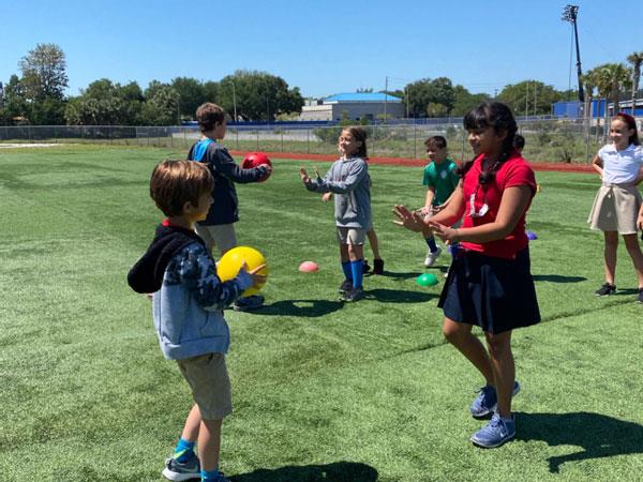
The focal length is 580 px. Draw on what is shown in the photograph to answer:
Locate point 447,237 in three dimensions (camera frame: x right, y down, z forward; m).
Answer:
(0.69, -0.02, 3.20)

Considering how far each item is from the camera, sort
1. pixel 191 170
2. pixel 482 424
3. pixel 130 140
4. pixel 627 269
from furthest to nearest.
pixel 130 140 > pixel 627 269 > pixel 482 424 > pixel 191 170

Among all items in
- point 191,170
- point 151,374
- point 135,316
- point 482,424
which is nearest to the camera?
point 191,170

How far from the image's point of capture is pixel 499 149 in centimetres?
335

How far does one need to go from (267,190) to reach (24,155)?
2710 centimetres

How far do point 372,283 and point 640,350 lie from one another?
10.4 ft

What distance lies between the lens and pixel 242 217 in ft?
41.3

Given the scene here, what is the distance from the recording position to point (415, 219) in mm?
3461

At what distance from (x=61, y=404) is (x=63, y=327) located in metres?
1.77

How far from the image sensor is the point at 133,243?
9.91m

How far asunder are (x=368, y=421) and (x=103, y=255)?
640 centimetres

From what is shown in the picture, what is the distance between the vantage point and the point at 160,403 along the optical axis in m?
4.18

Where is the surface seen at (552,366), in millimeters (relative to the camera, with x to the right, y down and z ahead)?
(1868, 1019, 4707)

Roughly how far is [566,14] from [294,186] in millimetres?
65135

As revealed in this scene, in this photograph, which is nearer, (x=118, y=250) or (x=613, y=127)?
(x=613, y=127)

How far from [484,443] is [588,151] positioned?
24.6 metres

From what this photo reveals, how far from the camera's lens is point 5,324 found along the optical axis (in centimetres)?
593

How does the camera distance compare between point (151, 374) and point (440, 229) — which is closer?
point (440, 229)

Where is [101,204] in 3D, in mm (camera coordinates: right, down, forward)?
(-5563, -934, 14695)

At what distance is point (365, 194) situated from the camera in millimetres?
6594

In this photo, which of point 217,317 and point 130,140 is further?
point 130,140

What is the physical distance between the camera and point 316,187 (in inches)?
236

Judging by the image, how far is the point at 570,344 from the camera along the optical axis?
5156 mm
